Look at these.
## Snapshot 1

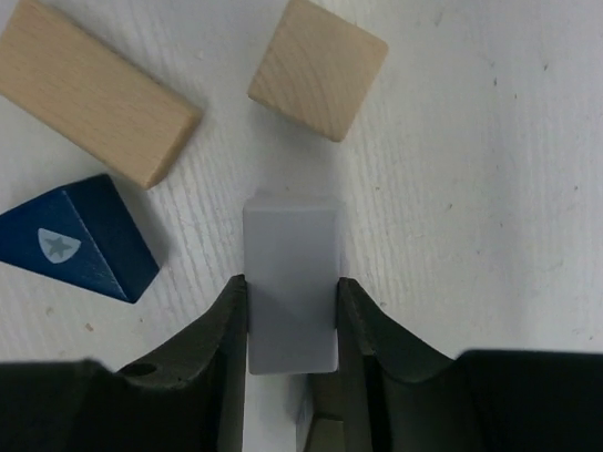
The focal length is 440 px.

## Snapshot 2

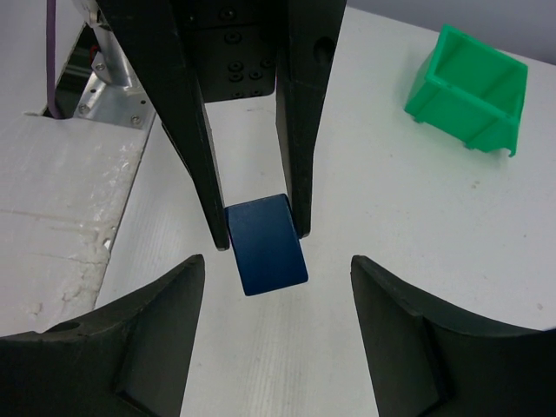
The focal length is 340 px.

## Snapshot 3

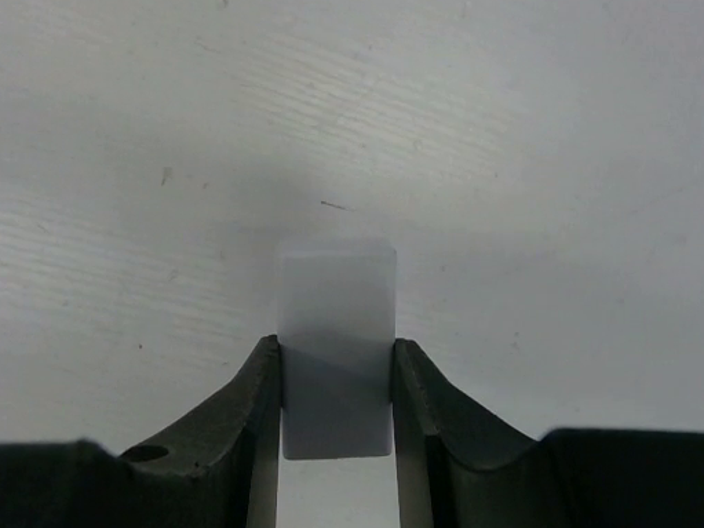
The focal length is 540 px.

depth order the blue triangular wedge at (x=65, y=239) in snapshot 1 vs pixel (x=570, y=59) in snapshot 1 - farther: Pixel (x=570, y=59) in snapshot 1.
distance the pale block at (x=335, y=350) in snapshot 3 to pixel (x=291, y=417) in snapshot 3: 2 cm.
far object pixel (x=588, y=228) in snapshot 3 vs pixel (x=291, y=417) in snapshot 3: Pixel (x=588, y=228) in snapshot 3.
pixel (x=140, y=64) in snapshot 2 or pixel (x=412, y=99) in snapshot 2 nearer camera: Pixel (x=140, y=64) in snapshot 2.
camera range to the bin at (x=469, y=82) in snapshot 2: 55 cm.
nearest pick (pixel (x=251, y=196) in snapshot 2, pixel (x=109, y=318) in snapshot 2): Pixel (x=109, y=318) in snapshot 2.
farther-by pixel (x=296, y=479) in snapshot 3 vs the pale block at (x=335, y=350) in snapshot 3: 9 cm.
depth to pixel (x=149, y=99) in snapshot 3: 19 cm.
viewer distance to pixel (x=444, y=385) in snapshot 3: 11 cm.
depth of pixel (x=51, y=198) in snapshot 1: 12 cm.
